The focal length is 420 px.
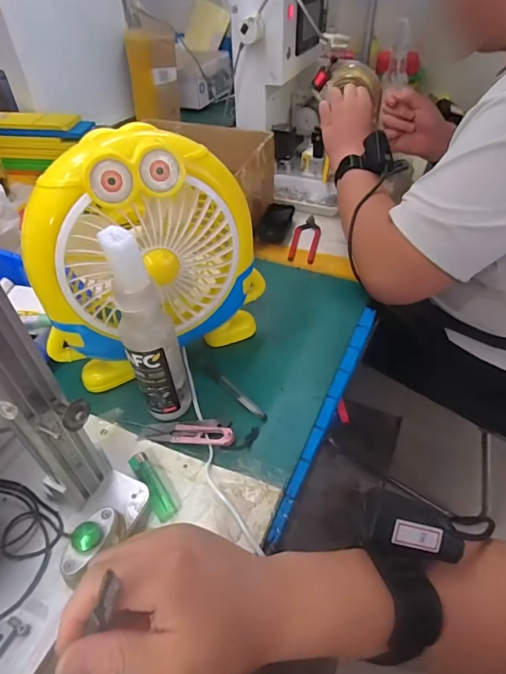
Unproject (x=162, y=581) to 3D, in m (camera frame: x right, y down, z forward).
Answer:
(-0.049, 0.131, 0.222)

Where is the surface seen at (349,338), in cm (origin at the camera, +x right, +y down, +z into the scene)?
(12.6, 0.2, 54.6)

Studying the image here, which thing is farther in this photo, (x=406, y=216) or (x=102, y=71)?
(x=102, y=71)

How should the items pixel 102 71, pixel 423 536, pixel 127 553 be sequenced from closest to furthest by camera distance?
1. pixel 127 553
2. pixel 423 536
3. pixel 102 71

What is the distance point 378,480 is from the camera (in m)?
1.17

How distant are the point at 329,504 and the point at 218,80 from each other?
125.3cm

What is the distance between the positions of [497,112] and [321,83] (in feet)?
1.44

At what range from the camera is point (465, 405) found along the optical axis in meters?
0.83

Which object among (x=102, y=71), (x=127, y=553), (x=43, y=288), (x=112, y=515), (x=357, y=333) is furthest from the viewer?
(x=102, y=71)

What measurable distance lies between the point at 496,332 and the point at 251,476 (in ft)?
1.72

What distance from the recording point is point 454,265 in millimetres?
540

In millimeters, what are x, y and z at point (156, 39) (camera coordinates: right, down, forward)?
(-240, -738, 1032)

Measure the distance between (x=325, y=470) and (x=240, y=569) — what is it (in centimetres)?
96.2

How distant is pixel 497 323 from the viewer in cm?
69.2

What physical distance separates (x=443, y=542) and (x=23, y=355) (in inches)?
12.00

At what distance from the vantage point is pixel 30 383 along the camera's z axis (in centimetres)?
29.2

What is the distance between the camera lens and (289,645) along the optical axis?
0.779 ft

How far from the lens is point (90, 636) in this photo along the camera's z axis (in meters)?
0.22

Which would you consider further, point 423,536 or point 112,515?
point 112,515

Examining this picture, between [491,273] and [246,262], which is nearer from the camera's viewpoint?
[246,262]

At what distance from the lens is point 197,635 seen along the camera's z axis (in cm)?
22.0

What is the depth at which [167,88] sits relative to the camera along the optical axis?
43.38 inches

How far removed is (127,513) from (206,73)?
1.25m
